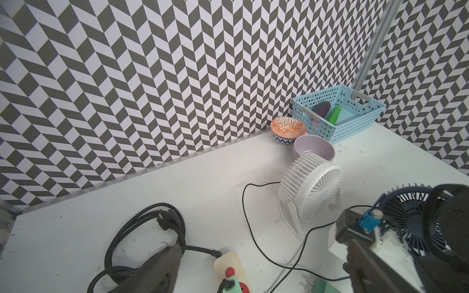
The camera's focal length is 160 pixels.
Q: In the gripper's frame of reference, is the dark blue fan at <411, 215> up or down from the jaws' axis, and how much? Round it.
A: Down by 14cm
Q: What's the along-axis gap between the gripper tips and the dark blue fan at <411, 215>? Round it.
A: 16cm
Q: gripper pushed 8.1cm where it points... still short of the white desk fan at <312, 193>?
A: Yep
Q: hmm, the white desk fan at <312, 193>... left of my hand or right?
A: Right
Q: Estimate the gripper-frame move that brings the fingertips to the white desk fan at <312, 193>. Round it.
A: Right by 12cm / down by 11cm / forward by 18cm
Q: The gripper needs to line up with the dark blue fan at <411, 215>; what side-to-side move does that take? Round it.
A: Right by 31cm
